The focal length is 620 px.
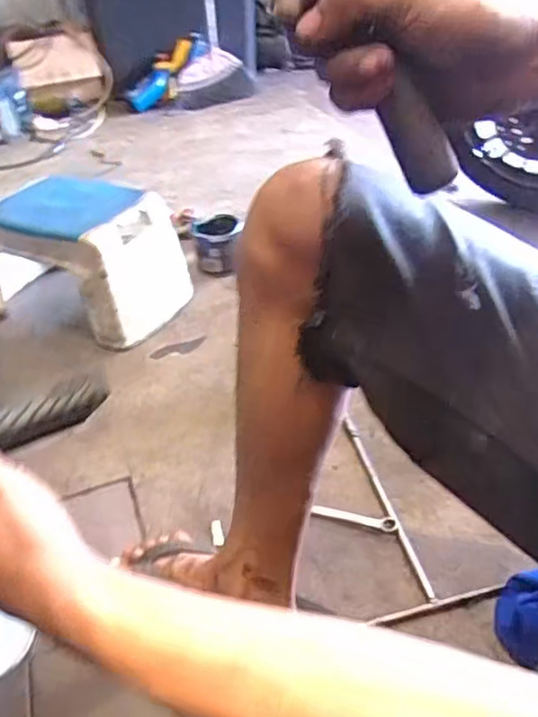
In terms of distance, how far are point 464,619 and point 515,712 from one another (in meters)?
0.464

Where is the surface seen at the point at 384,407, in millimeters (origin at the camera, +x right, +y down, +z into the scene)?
(80, 33, 430)

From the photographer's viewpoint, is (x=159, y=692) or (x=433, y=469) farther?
(x=433, y=469)

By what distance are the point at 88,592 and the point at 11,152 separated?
230.3cm

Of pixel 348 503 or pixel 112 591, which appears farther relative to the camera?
pixel 348 503

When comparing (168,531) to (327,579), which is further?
(168,531)

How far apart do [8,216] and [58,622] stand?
972 mm

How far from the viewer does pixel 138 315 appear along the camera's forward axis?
1.116 meters

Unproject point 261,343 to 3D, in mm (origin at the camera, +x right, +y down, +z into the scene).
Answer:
(-6, -12, 469)

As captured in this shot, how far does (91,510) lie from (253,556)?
0.341 meters

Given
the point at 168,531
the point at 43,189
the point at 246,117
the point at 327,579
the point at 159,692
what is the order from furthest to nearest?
the point at 246,117 → the point at 43,189 → the point at 168,531 → the point at 327,579 → the point at 159,692

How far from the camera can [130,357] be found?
1.094 metres

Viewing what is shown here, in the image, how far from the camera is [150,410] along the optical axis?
3.168 ft

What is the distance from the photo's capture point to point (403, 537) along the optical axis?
0.738m

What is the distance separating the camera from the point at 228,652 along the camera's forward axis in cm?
27.6

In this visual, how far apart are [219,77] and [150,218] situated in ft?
5.947

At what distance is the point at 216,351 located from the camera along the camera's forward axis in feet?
3.534

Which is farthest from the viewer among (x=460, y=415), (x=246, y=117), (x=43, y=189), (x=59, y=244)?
(x=246, y=117)

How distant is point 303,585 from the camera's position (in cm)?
72.3

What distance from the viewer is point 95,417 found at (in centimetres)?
96.3

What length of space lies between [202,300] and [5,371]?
378mm

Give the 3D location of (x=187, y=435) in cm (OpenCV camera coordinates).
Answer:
(-11.9, 11.1, 92.0)

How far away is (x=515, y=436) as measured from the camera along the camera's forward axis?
41.0 centimetres
